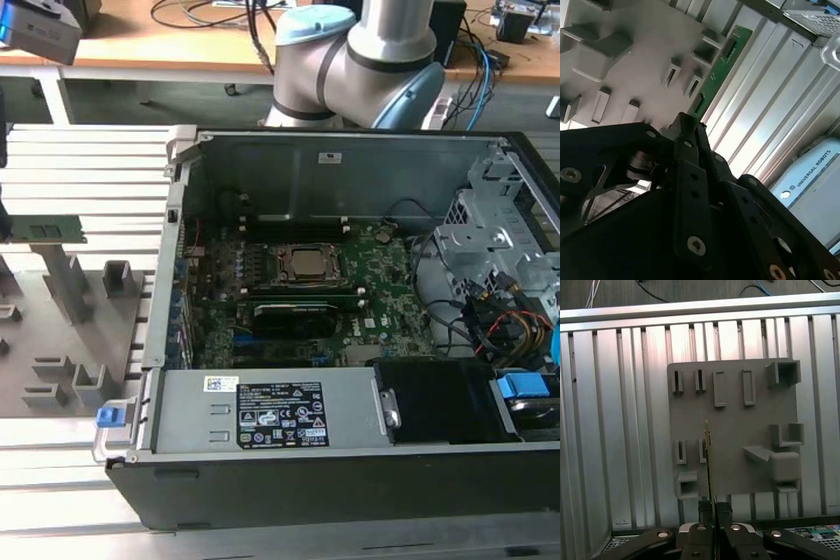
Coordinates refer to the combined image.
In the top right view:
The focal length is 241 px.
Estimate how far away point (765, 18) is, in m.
0.318
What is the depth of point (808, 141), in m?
0.411
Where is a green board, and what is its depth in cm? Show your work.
Location: (717, 68)
Endpoints: (693, 115), (744, 28)
Size in the image = sqrt((744 - 693)^2 + (115 - 28)^2) = 101 px
Real size: about 6.2 cm
Distance from the camera = focal length * real size / size in the image = 241 * 6.2 / 101 = 14.8 cm
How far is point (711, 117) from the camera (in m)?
0.392
